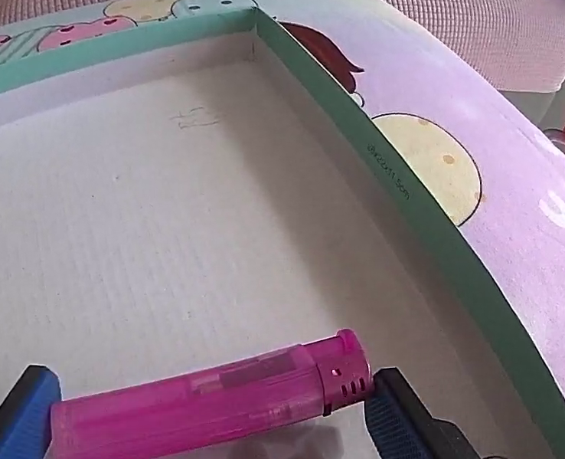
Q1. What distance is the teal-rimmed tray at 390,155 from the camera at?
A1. 161 mm

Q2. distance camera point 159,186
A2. 176 mm

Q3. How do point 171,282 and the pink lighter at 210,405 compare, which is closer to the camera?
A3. the pink lighter at 210,405

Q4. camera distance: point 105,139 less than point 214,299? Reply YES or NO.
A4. NO

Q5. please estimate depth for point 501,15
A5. 498 mm

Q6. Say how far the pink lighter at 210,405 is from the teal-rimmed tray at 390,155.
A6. 103 mm

